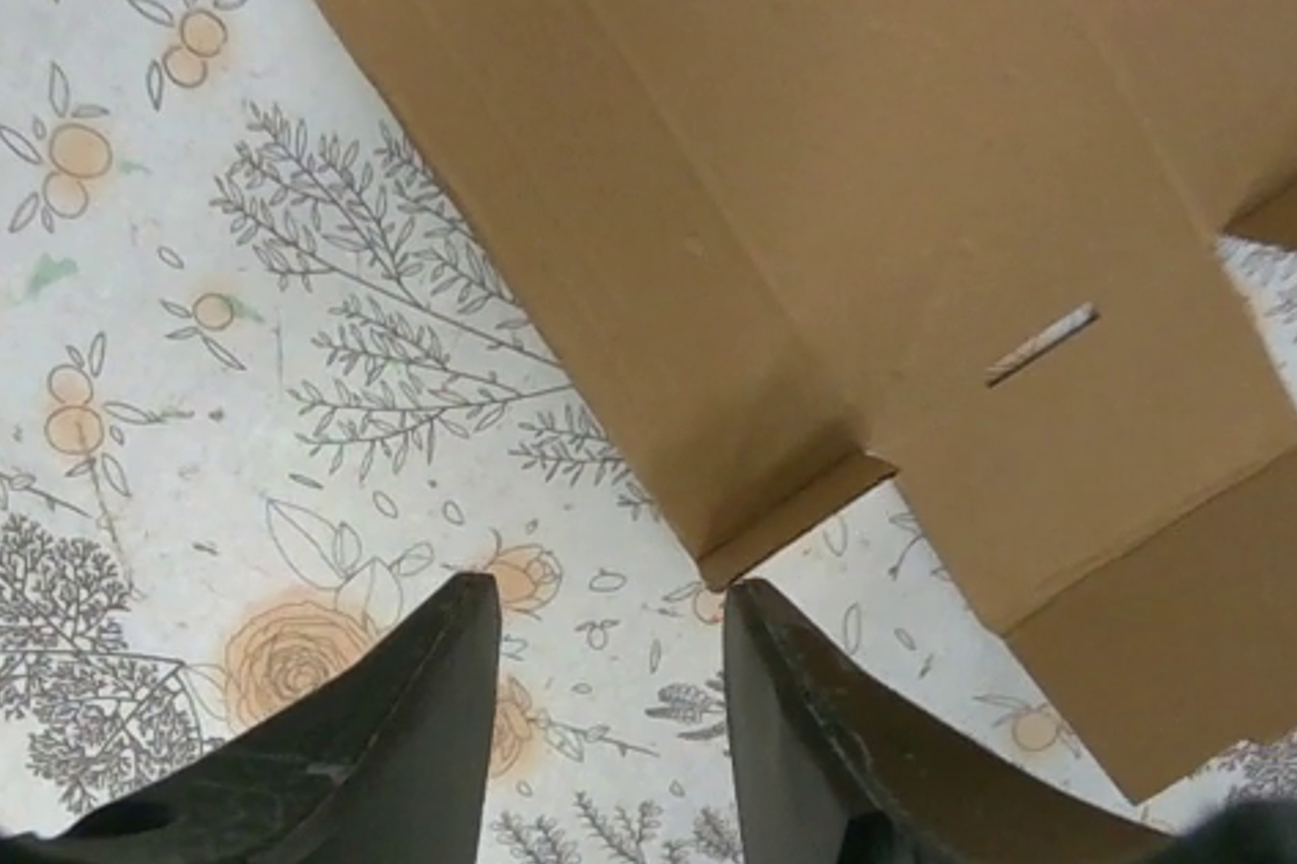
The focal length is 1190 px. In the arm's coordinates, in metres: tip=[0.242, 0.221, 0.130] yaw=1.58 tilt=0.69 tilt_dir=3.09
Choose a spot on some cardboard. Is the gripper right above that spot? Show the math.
Cardboard: pixel (856, 69)
Spot straight below the gripper: (586, 437)
Offset right in the image ≈ 0.059 m
Offset up in the image ≈ 0.080 m
Image right, in the arm's axes = (cos(yaw), sin(yaw)) = (cos(1.58), sin(1.58)) = (-0.009, 1.000)
Image up, in the arm's axes = (-sin(yaw), cos(yaw)) = (-1.000, -0.009)
Move = offset right × image right + offset up × image up = 0.059 × (-0.009, 1.000) + 0.080 × (-1.000, -0.009) = (-0.081, 0.058) m
Target = tip + move = (0.242, 0.221) + (-0.081, 0.058) = (0.161, 0.279) m
Distance to move = √((-0.081)² + 0.058²) = 0.100 m
Lined up (within 0.02 m)? 0.100 ≥ 0.02, so no
